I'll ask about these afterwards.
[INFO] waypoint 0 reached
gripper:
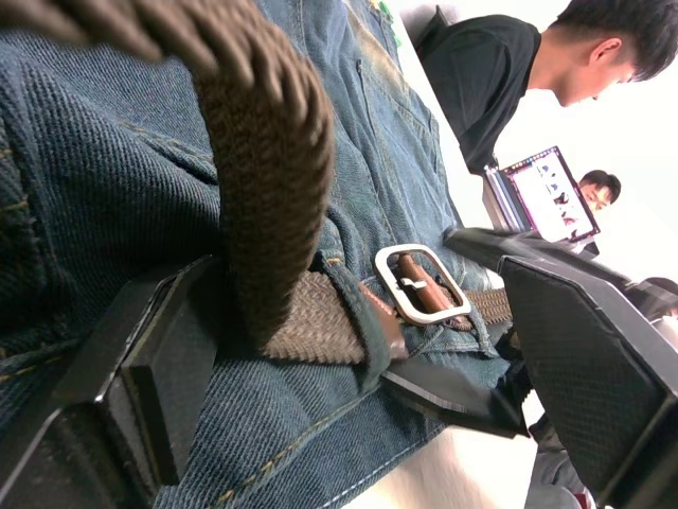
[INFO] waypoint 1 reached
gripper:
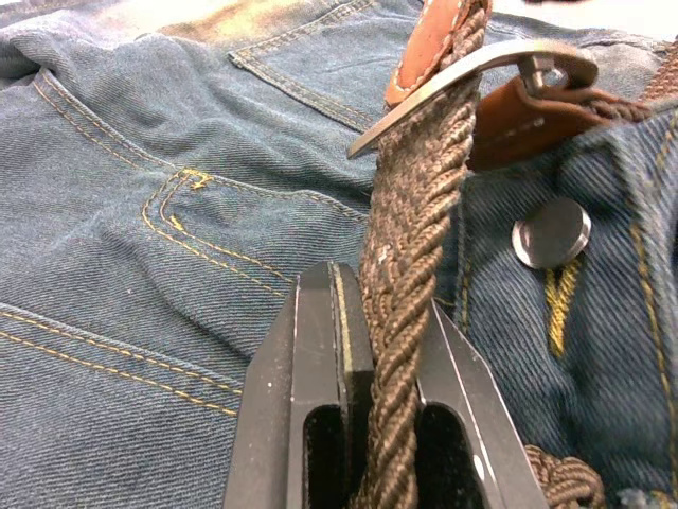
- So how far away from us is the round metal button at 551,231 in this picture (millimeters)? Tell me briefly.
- Roughly 86 millimetres.
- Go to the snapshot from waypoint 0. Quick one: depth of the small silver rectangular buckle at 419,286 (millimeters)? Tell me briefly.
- Maybe 183 millimetres.
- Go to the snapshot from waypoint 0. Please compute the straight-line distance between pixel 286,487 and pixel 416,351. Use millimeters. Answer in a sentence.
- My estimate is 96 millimetres.
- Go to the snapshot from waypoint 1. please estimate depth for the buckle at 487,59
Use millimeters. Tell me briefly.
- Depth: 67 millimetres.
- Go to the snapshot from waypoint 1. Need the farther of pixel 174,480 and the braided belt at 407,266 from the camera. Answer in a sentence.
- Pixel 174,480 lies farther out.
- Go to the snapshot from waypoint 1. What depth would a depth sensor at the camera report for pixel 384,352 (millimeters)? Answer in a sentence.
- That's 61 millimetres.
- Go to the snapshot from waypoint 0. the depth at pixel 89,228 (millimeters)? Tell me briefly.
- About 80 millimetres.
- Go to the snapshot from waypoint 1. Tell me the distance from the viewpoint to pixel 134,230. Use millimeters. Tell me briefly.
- 143 millimetres.
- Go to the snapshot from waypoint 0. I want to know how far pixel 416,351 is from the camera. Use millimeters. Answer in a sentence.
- Its depth is about 183 millimetres.
